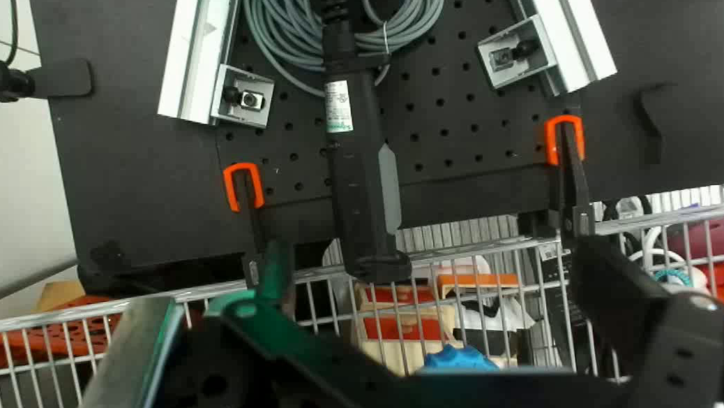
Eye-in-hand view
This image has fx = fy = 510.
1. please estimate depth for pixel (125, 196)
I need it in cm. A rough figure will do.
44 cm.
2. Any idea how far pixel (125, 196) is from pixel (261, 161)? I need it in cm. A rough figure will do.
13 cm.
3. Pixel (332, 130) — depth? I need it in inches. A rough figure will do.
16 in.
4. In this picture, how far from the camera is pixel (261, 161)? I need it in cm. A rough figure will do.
44 cm.
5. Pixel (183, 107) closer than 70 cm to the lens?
Yes.
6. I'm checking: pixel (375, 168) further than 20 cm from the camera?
Yes.
